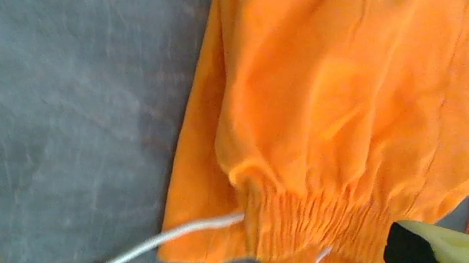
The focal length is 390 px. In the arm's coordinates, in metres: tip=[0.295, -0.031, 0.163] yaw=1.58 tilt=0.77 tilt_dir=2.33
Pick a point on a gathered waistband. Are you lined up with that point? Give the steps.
Gathered waistband: pixel (319, 221)
Spot straight below the gripper: (33, 170)
Gap right in the picture ≈ 0.168 m
Gap up in the picture ≈ -0.042 m
Picture right, in the arm's axes = (cos(yaw), sin(yaw)) = (cos(1.58), sin(1.58)) = (-0.009, 1.000)
Picture up, in the arm's axes = (-sin(yaw), cos(yaw)) = (-1.000, -0.009)
Move = gap right * picture right + gap up * picture up = 0.168 * (-0.009, 1.000) + (-0.042) * (-1.000, -0.009) = (0.040, 0.168) m
Goal = tip + move = (0.295, -0.031) + (0.040, 0.168) = (0.335, 0.137) m
Length of the move = sqrt(0.040^2 + 0.168^2) = 0.173 m
Lined up (within 0.02 m)? 0.173 >= 0.02, so no
